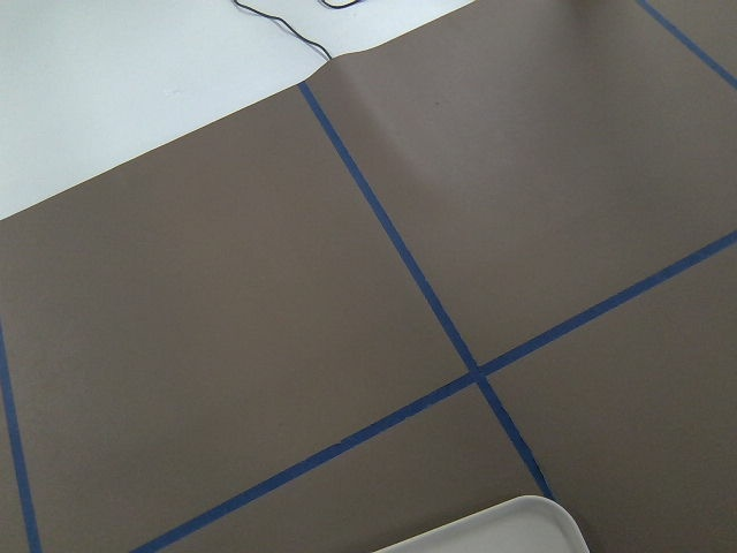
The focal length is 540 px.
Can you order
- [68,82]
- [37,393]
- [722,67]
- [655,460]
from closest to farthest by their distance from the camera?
[655,460]
[37,393]
[722,67]
[68,82]

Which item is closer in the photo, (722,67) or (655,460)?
(655,460)

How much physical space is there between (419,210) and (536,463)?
25.8cm

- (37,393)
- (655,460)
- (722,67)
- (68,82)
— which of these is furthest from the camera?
(68,82)

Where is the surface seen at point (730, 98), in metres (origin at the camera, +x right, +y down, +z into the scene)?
(0.375, -0.188, 0.552)

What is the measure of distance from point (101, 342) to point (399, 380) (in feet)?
0.959

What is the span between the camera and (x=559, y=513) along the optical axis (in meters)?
0.409

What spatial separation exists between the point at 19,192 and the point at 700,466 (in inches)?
33.97

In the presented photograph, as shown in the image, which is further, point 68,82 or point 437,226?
point 68,82

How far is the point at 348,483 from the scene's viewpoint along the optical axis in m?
0.441

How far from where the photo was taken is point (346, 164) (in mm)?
575

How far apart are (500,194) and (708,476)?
29.9 centimetres

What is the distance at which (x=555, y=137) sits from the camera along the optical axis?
0.557m

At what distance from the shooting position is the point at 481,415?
451mm

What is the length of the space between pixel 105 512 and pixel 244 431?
133mm

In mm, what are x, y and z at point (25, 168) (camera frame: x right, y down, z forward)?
(-493, -160, 767)

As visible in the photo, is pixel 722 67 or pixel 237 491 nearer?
pixel 237 491

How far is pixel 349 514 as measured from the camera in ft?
1.415

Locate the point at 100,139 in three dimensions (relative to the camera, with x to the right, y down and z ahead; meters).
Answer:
(-0.387, -0.202, 0.772)

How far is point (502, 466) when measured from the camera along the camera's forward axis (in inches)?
17.02

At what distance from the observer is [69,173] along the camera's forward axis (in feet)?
2.471

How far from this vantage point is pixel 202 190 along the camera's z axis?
1.913 feet

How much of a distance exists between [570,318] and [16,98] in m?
0.873
